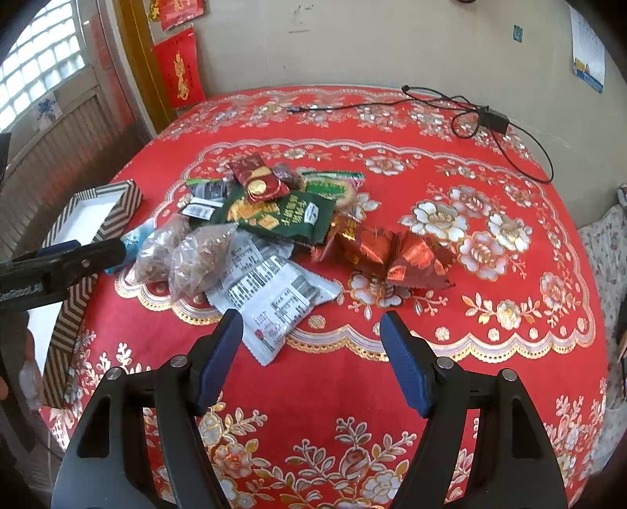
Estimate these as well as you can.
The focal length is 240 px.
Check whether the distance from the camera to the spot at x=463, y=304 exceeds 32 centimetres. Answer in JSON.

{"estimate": false}

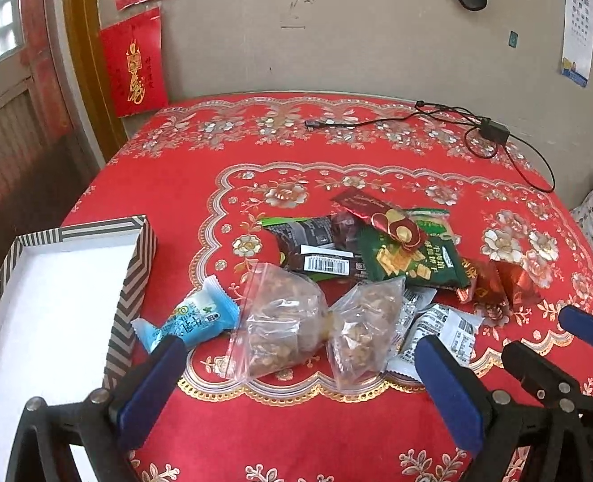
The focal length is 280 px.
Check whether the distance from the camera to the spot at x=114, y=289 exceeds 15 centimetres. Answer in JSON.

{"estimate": true}

